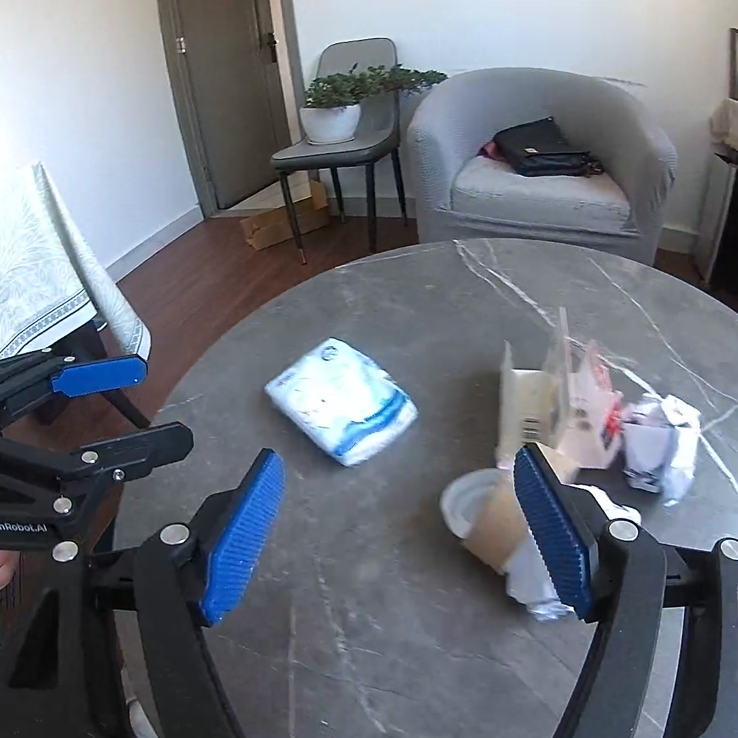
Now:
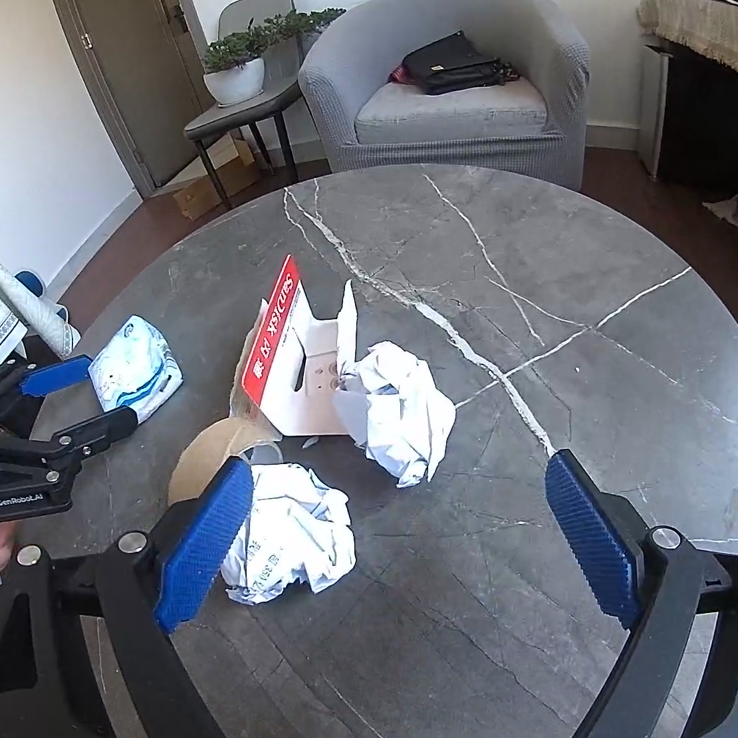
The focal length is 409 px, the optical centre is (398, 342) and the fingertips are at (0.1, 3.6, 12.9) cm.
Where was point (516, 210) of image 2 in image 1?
[672, 303]
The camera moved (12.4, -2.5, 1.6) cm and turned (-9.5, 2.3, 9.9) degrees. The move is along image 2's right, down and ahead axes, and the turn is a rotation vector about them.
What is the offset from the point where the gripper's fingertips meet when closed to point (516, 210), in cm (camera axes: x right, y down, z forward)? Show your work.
Match in image 1: (672, 303)
Lens distortion: too large to triangulate
Depth ≈ 26.7 cm
Right of the camera ≈ 8.2 cm
Down from the camera ≈ -9.2 cm
Offset = (right, down, depth) - fingertips = (8.2, -9.2, 26.7) - (0.1, 3.6, 12.9) = (8.1, -12.8, 13.8) cm
Between the fingers? no
